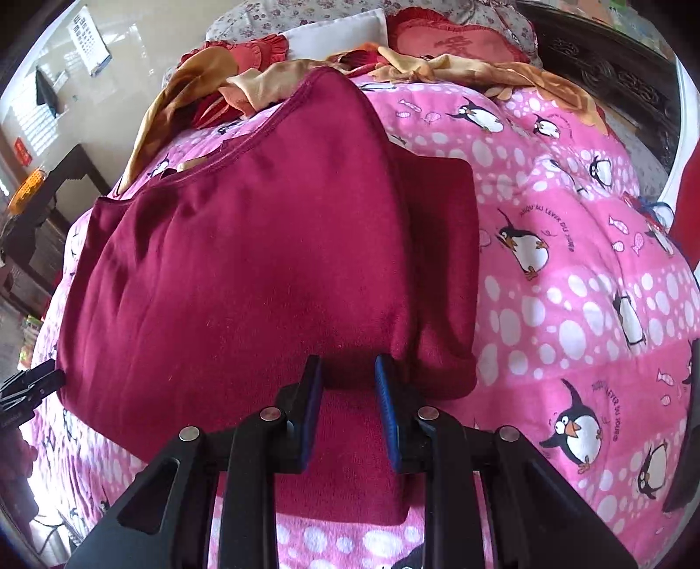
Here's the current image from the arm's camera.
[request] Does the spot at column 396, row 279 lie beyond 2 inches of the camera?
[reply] Yes.
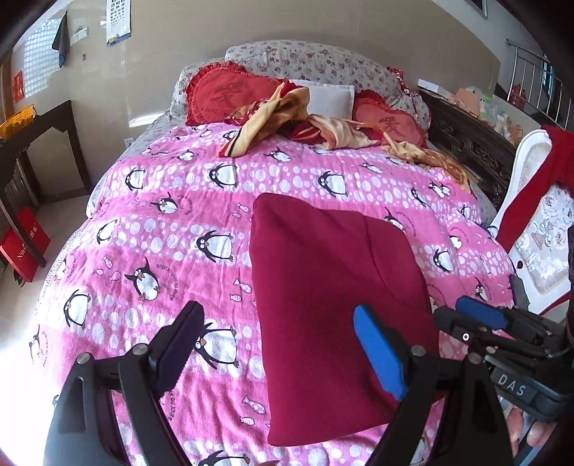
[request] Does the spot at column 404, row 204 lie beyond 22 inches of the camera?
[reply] No.
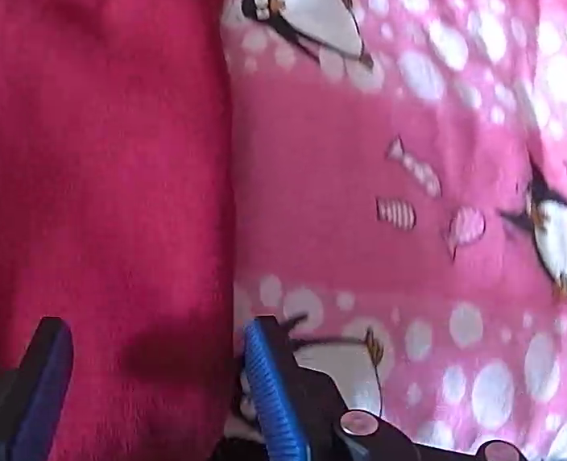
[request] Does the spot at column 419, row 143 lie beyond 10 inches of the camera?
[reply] No.
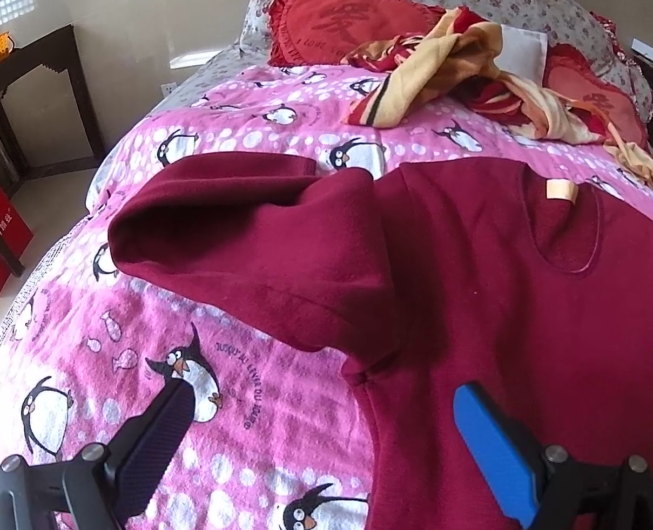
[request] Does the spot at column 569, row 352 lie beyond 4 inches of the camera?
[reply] Yes.
